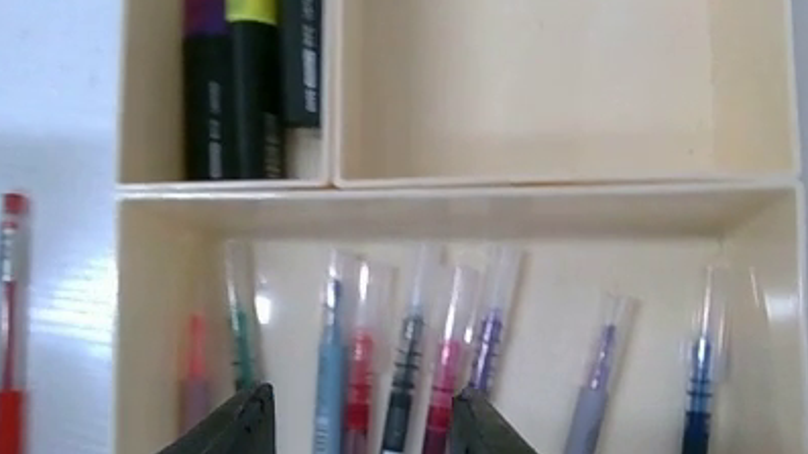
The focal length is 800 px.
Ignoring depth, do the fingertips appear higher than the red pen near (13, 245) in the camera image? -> no
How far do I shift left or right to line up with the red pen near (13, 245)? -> left: 0.156 m
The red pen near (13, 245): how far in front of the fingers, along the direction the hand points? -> 0.154 m
